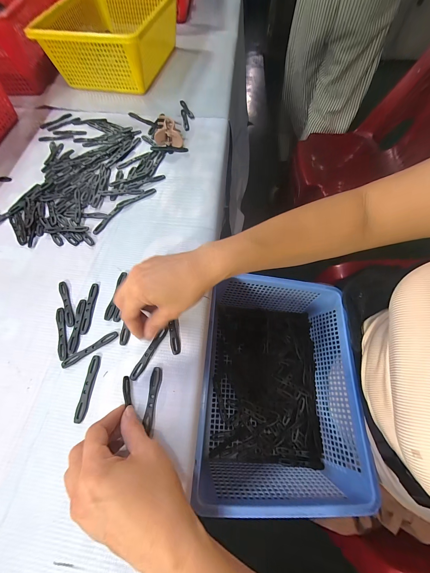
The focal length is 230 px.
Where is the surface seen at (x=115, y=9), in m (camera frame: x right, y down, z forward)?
(-0.264, -0.731, 0.601)

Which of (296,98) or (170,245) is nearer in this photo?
(170,245)

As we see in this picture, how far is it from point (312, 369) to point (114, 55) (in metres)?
0.707

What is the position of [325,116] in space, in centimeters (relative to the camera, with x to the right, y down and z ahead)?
(49.0, -75.6, 101.2)

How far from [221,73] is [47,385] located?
782 mm

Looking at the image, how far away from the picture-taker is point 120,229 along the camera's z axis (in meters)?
0.350

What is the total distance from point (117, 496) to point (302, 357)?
34.5 cm

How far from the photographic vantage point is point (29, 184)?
0.399 m

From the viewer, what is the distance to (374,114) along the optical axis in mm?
750

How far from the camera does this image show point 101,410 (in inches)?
9.67

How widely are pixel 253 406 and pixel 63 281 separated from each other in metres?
0.350

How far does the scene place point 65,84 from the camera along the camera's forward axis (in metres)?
0.522

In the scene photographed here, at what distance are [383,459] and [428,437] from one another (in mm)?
176

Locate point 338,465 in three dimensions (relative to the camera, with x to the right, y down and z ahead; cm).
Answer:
(18.0, 26.1, 33.2)

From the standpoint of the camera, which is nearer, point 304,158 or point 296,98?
point 304,158

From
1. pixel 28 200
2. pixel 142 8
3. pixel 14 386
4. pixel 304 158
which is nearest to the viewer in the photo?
pixel 14 386

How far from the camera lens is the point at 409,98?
693 millimetres

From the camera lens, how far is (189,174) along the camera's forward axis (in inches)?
15.67

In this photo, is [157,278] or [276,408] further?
[276,408]

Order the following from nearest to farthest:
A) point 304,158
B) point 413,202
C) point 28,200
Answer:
point 413,202 → point 28,200 → point 304,158

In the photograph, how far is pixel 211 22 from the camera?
686mm

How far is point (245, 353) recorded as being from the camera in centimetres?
42.4

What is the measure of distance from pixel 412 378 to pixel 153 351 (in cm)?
24.8
